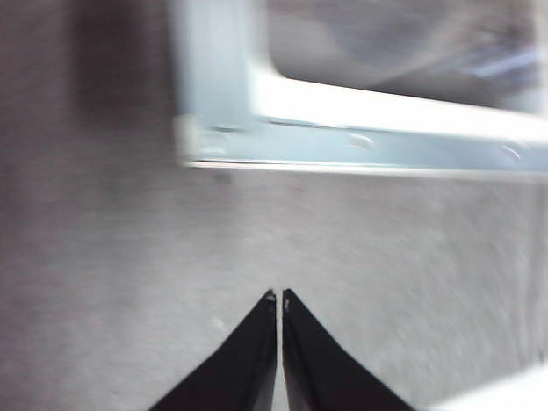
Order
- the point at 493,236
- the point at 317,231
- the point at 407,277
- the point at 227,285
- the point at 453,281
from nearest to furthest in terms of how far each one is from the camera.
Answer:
the point at 227,285 → the point at 317,231 → the point at 407,277 → the point at 453,281 → the point at 493,236

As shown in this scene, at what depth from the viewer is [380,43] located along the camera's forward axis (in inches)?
10.19

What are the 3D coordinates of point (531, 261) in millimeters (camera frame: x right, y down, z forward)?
(218, 47, 336)

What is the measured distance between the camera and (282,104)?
7.04 inches

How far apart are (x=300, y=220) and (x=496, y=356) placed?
21.2cm

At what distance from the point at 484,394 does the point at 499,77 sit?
0.249 meters

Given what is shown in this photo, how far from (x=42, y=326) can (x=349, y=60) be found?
8.49 inches

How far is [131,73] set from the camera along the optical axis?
189 mm

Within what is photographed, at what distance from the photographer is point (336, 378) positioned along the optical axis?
74 mm

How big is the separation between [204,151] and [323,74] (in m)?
0.113

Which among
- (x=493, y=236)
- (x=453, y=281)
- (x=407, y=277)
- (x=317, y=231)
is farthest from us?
(x=493, y=236)

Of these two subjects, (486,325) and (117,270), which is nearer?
(117,270)

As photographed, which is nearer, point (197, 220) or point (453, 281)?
point (197, 220)

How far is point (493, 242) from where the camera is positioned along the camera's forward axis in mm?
312

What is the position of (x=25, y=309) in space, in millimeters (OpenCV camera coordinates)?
(-104, 44, 169)

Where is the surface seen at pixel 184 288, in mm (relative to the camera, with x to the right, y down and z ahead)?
(-44, 42, 200)

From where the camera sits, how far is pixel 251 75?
0.173 m

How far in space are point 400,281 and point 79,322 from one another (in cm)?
19.2

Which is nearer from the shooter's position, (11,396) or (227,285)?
(11,396)

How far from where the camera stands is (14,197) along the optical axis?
16.7cm

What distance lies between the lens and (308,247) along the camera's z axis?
0.768ft

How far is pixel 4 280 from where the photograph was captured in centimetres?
16.6

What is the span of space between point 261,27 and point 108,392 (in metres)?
0.199
